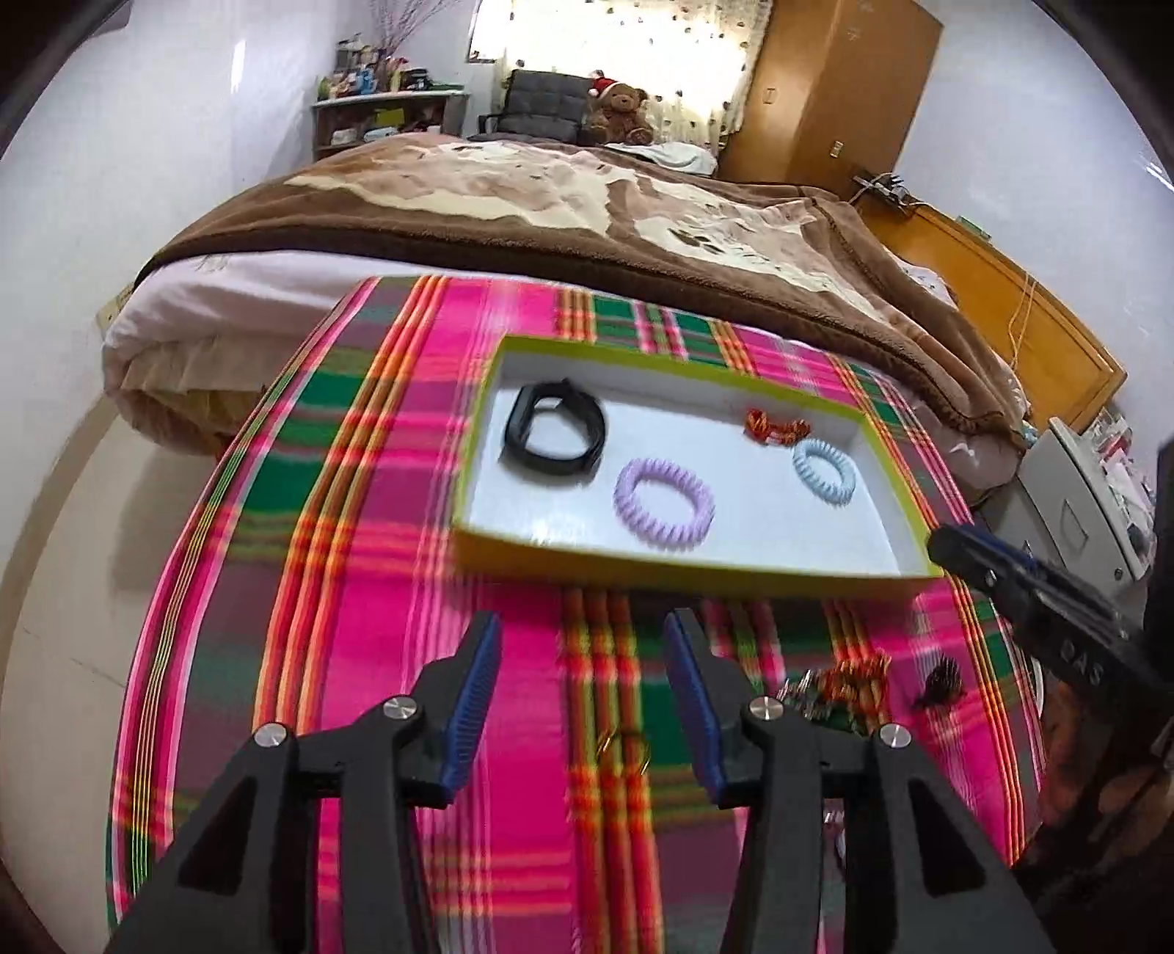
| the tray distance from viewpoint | 24.0 cm |
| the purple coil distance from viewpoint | 22.0 cm |
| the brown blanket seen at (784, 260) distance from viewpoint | 93.3 cm |
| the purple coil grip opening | 5.4 cm |
